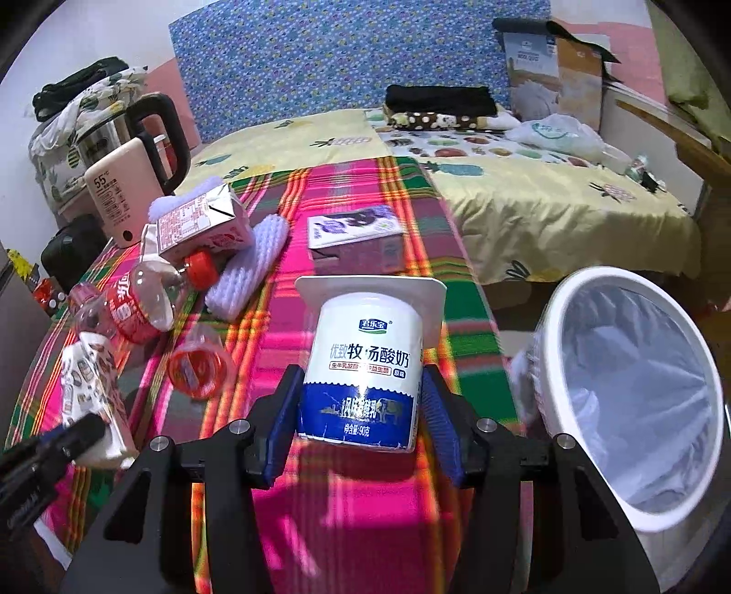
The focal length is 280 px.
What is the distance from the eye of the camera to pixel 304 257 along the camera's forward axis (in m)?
0.242

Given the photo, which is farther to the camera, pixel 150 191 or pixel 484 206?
pixel 484 206

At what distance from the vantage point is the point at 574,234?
455 mm

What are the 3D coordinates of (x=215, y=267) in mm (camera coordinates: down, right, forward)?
(-26, -108, 192)

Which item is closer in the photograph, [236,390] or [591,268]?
[236,390]

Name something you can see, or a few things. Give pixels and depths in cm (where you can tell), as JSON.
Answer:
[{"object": "bin", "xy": [640, 392]}, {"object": "yogurt cup", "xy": [362, 365], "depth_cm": 8.8}]

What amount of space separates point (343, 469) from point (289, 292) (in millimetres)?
136

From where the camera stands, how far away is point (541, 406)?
13.2 cm

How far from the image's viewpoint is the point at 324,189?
0.334 metres

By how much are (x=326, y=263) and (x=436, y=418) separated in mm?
142

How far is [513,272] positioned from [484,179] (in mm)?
209

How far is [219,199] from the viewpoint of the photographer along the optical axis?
0.176 metres

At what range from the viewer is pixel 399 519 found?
0.331 ft

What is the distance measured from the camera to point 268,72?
0.931m

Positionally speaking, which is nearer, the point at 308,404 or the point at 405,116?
the point at 308,404

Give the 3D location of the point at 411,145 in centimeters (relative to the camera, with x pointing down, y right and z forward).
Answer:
(-43.9, 15.0, 69.0)

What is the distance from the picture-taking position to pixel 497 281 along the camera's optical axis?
569 millimetres

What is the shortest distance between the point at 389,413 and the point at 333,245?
0.438 feet
